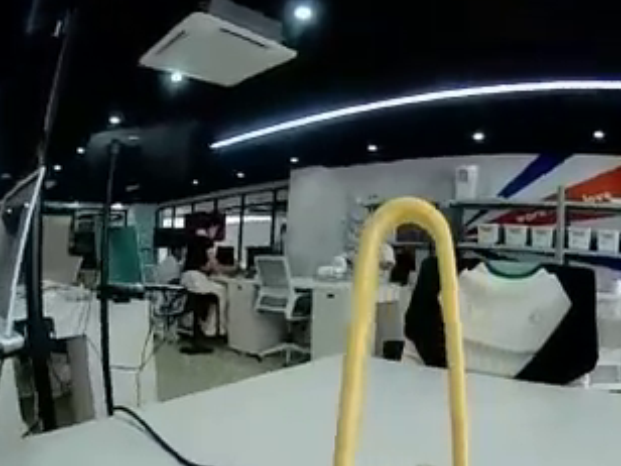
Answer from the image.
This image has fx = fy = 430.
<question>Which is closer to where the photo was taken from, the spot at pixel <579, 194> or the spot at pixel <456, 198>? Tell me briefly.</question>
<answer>It looks like the spot at pixel <579, 194> is nearer.</answer>
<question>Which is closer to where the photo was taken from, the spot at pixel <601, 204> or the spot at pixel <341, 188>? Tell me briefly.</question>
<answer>It looks like the spot at pixel <601, 204> is nearer.</answer>
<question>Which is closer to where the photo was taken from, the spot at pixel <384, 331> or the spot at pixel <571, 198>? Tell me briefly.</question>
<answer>It looks like the spot at pixel <384, 331> is nearer.</answer>
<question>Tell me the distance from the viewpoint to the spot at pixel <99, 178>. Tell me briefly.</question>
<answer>The camera is 1.76 m from the spot at pixel <99, 178>.</answer>
